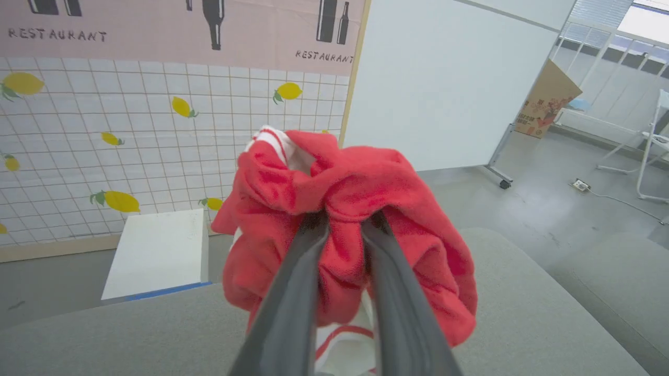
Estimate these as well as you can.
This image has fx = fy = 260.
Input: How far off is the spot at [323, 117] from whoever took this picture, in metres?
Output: 0.820 metres.
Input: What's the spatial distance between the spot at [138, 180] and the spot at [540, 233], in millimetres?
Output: 1823 millimetres.
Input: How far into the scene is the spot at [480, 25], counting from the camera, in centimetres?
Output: 105.1 centimetres.
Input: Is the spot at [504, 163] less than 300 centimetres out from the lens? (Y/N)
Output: Y.
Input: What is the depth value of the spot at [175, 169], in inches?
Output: 29.0 inches.
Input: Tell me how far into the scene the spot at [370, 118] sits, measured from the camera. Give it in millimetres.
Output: 1122 millimetres.
